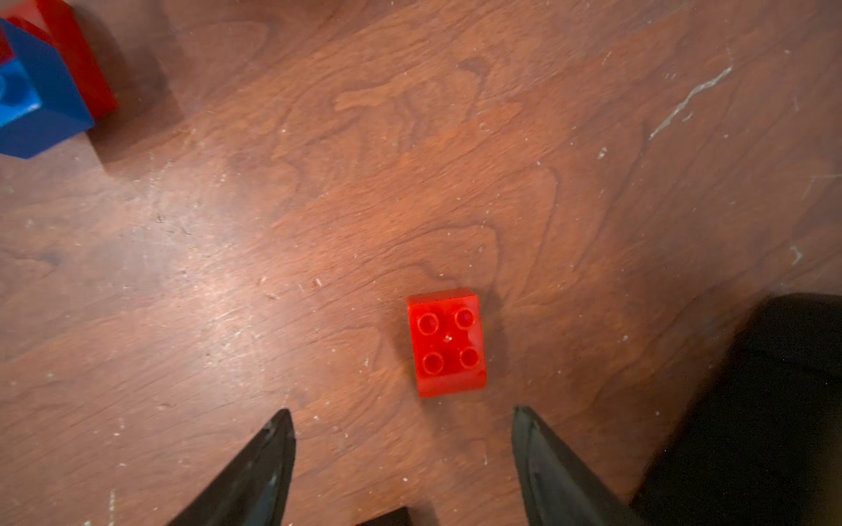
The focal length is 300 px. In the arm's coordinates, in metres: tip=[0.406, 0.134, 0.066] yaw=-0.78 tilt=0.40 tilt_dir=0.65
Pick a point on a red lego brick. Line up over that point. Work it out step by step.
Red lego brick: pixel (445, 327)
Where the gripper would land: (401, 356)
Gap right in the picture ≈ 0.018 m
Gap up in the picture ≈ 0.020 m
Picture right, in the arm's axes = (cos(yaw), sin(yaw)) = (cos(-0.78), sin(-0.78)) = (0.711, -0.703)
Picture up, in the arm's axes = (-sin(yaw), cos(yaw)) = (0.703, 0.711)
Move = gap right · picture right + gap up · picture up = 0.018 · (0.711, -0.703) + 0.020 · (0.703, 0.711) = (0.027, 0.002) m
New position = tip + move = (0.406, 0.134) + (0.027, 0.002) = (0.433, 0.136) m
Length of the move = √(0.027² + 0.002²) = 0.027 m
Lined up already (within 0.02 m)? 0.027 ≥ 0.02, so no
